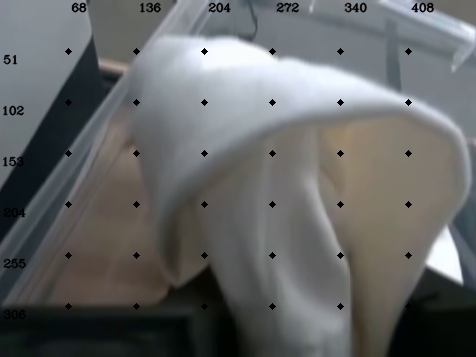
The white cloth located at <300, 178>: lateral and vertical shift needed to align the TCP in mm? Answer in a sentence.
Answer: The in-plane displacement between the gripper axis and the white cloth located at <300, 178> amounts to 5 millimetres left and 31 millimetres up.
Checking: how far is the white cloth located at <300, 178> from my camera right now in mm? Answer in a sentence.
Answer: The z-distance from the camera to the white cloth located at <300, 178> is 71 millimetres.
